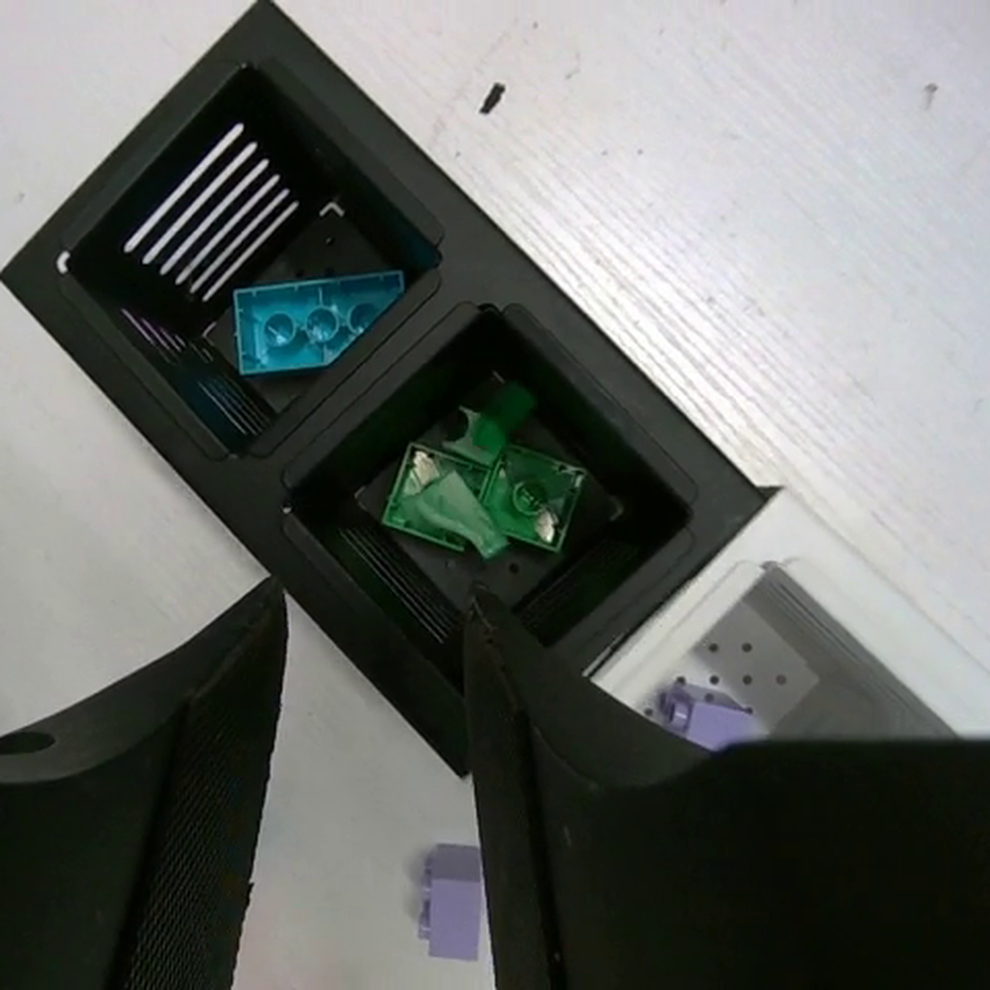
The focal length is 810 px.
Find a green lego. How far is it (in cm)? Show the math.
Position in the image: (533, 489)
Edge pixels: (487, 482), (572, 511)
Apparent size = √((572 − 487)² + (511 − 482)²) = 90 px
Actual size ≈ 3.2 cm
Depth = focal length × actual size ÷ apparent size = 810 × 3.2 ÷ 90 = 28.8 cm
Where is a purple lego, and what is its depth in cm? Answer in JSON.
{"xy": [450, 916], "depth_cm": 31.2}
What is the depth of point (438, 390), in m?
0.26
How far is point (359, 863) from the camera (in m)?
0.35
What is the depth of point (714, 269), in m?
0.33
